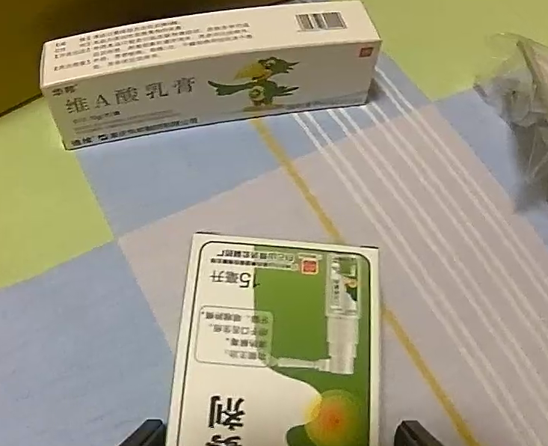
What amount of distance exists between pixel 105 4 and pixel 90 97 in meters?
0.050

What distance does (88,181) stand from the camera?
0.222 m

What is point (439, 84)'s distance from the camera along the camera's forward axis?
0.862 ft

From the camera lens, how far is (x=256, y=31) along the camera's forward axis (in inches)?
8.40

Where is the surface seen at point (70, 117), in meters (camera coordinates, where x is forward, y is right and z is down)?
(0.214, -0.081, -0.044)

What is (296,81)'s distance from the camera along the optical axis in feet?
0.751

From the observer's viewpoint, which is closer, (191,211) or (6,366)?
(6,366)

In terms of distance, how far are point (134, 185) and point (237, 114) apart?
5.4 cm

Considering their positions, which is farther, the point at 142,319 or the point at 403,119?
the point at 403,119

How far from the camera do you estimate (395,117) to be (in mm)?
249

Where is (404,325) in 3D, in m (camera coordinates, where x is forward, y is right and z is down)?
(0.198, 0.048, 0.037)

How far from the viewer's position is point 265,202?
0.221 meters

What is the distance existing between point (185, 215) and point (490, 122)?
0.492 feet

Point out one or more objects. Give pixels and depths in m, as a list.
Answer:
- long white ointment box [213,69]: 0.213 m

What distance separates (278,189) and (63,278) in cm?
9.1

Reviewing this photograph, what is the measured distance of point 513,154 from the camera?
0.800ft

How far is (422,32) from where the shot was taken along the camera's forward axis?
28.3 cm
